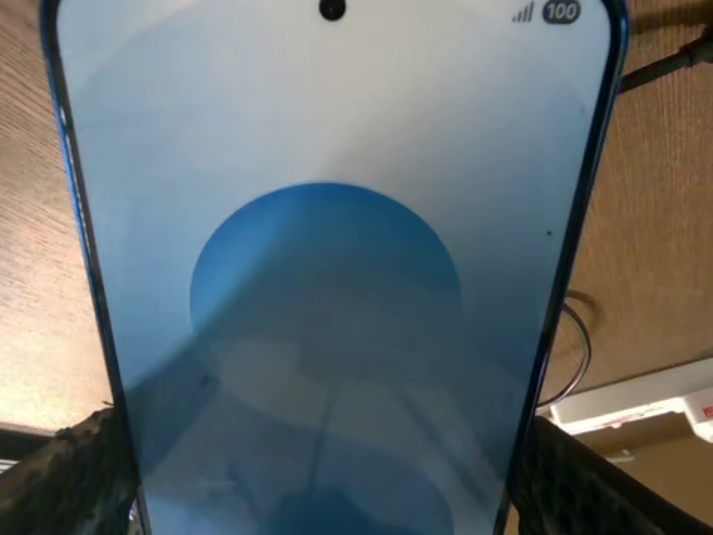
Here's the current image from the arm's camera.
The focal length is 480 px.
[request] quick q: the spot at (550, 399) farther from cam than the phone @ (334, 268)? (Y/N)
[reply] Y
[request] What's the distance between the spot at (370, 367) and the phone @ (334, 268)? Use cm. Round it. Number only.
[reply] 2
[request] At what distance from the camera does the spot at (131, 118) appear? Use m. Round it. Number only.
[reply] 0.06
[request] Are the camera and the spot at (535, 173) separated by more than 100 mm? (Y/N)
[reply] N
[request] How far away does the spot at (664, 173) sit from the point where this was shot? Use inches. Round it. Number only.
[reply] 8
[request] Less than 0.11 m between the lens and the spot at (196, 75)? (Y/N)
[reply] Y
